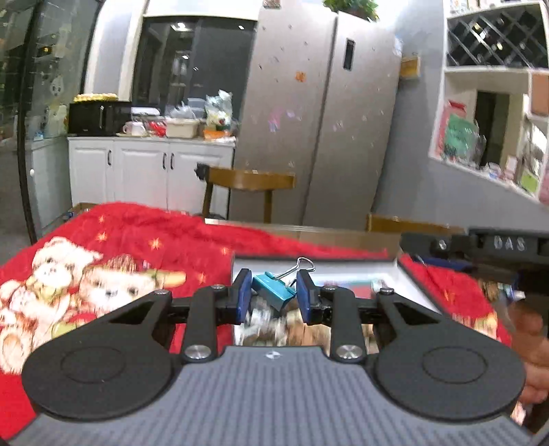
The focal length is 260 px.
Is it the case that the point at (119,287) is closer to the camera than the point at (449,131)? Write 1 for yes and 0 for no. 1
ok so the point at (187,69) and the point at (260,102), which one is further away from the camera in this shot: point at (187,69)
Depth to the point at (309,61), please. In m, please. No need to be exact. 1.3
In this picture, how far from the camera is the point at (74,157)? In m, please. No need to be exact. 1.5
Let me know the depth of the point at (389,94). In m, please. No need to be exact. 1.4
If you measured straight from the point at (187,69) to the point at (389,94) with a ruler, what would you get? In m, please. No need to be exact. 1.6
